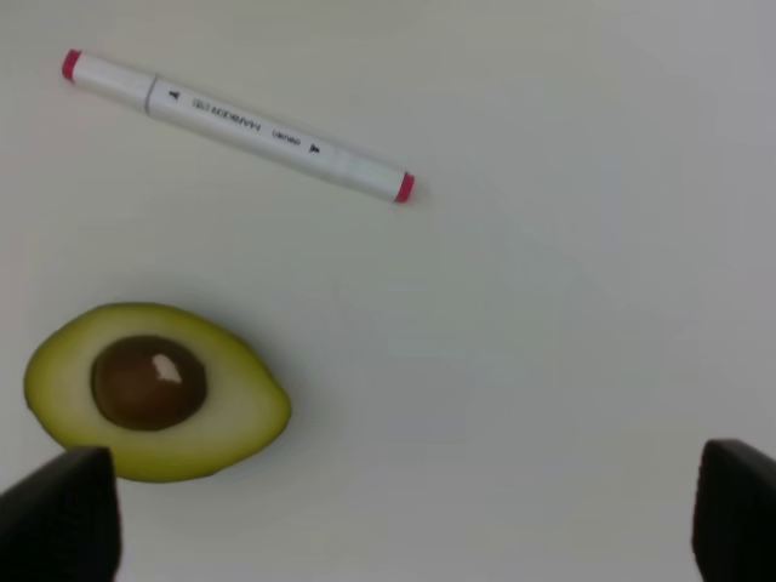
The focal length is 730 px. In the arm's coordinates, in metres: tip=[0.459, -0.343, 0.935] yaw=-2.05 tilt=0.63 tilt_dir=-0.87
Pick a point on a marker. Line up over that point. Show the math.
Marker: pixel (237, 125)
Spot straight below the gripper: (275, 453)
Gap right in the image ≈ -0.020 m
Gap up in the image ≈ 0.144 m
Image right, in the arm's axes = (cos(yaw), sin(yaw)) = (cos(-2.05), sin(-2.05)) = (-0.461, -0.887)
Image up, in the arm's axes = (-sin(yaw), cos(yaw)) = (0.887, -0.461)
Move = gap right × image right + gap up × image up = -0.020 × (-0.461, -0.887) + 0.144 × (0.887, -0.461) = (0.137, -0.049) m
New position = tip + move = (0.459, -0.343) + (0.137, -0.049) = (0.596, -0.392) m
Length of the move = √(0.137² + (-0.049)²) = 0.145 m
Lined up before moving (within 0.02 m)? 0.145 ≥ 0.02, so no
